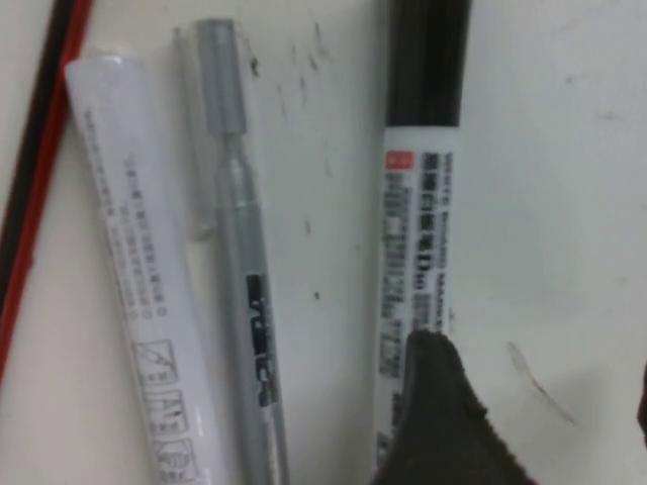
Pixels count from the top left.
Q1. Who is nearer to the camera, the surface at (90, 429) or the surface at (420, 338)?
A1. The surface at (420, 338)

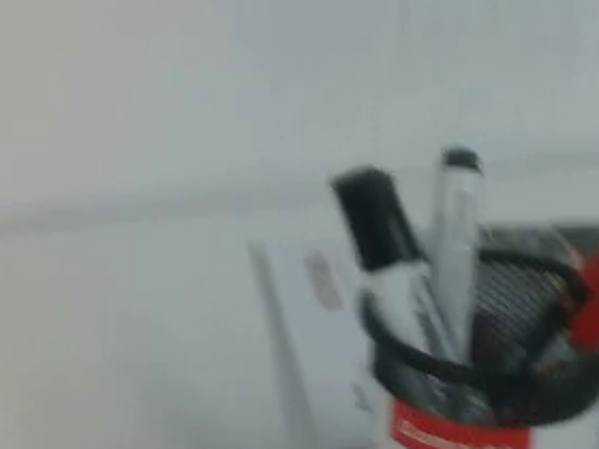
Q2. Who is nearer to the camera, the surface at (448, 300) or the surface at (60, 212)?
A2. The surface at (448, 300)

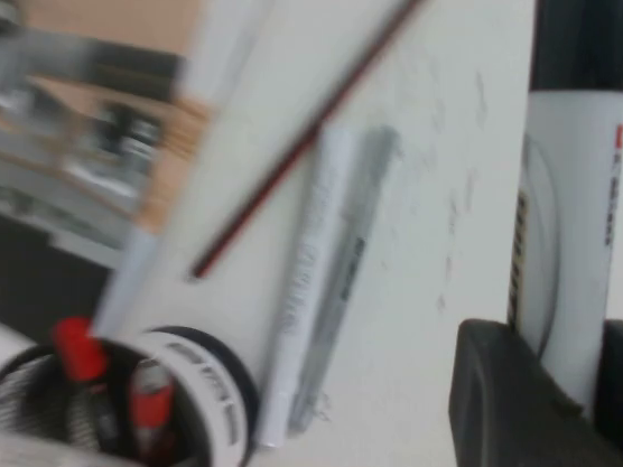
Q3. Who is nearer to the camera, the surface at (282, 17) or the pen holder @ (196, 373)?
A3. The pen holder @ (196, 373)

